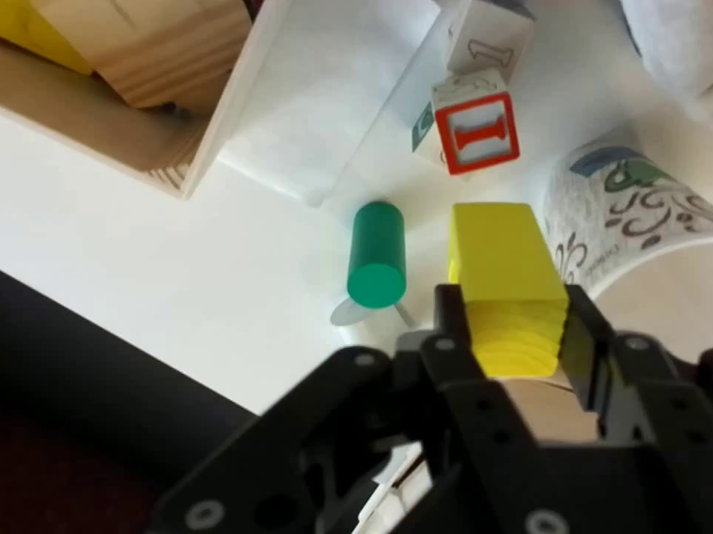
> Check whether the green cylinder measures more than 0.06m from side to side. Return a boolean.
false
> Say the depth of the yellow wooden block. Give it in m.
0.174
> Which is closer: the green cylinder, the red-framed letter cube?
red-framed letter cube
